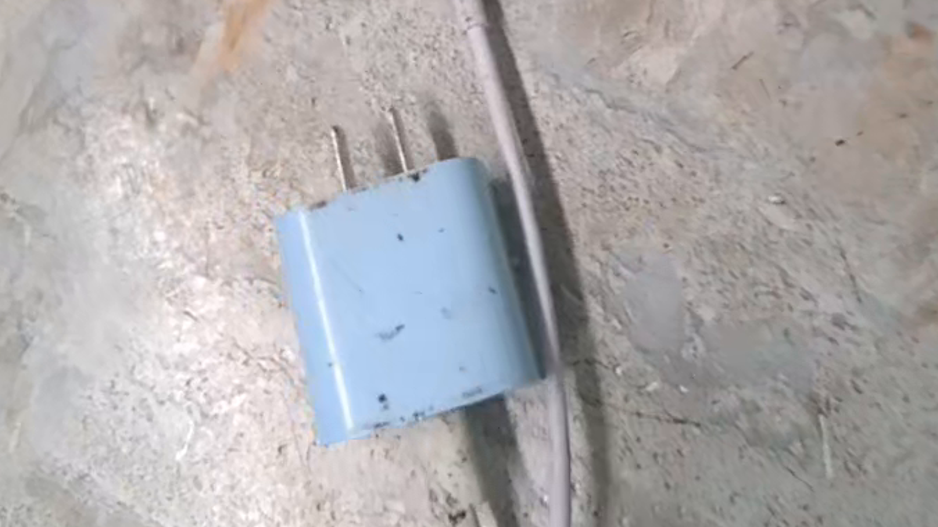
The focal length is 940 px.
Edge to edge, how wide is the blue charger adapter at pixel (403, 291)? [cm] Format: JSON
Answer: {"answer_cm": 4.2}
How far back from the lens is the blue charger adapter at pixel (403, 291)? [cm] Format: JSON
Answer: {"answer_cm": 17.7}
